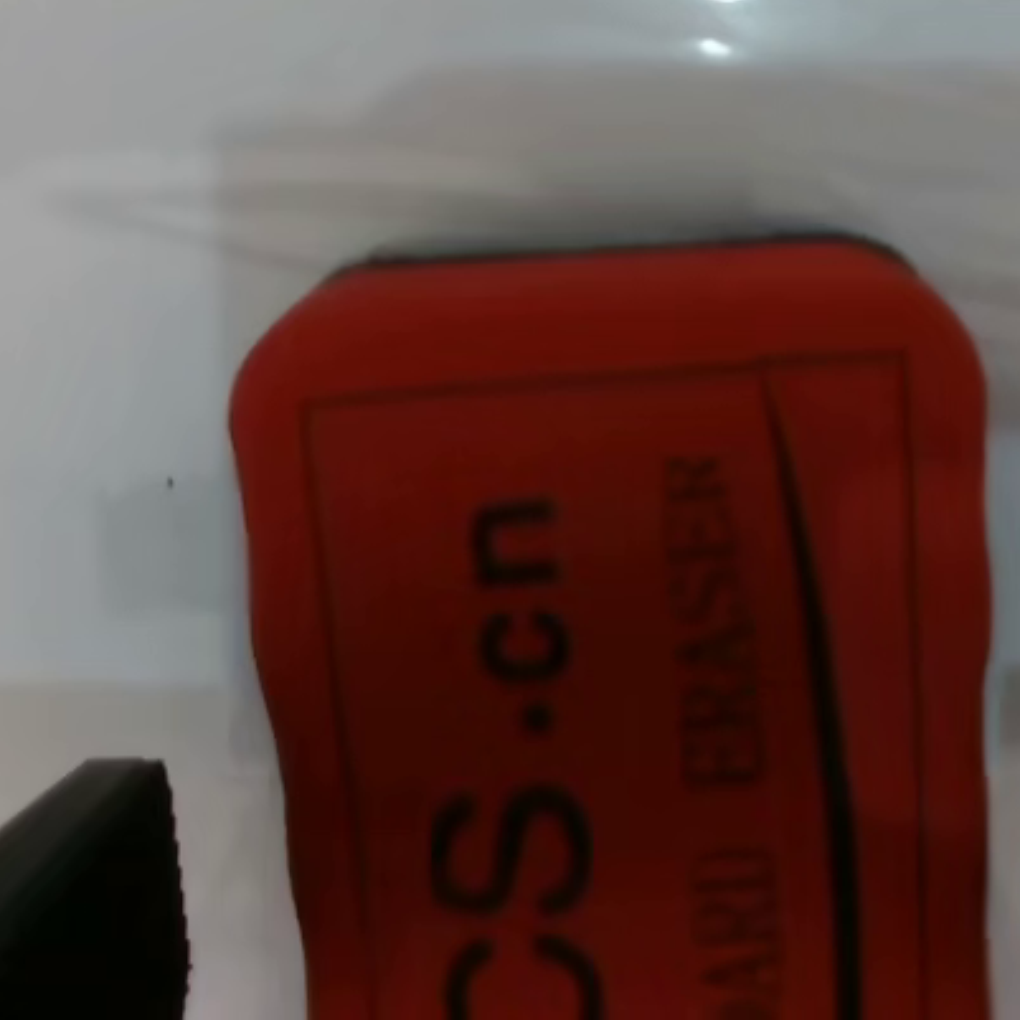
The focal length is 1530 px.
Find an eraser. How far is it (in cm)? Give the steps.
Pixel: (607, 640)
Edges: (252, 629), (988, 629)
Size in pixels = 988 - 252 = 736 px
Real size ≈ 5.7 cm
Distance from the camera = focal length × real size / size in pixels = 1530 × 5.7 / 736 = 11.8 cm
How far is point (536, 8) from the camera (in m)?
0.129
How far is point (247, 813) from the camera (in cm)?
15.0
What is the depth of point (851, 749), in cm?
12.1
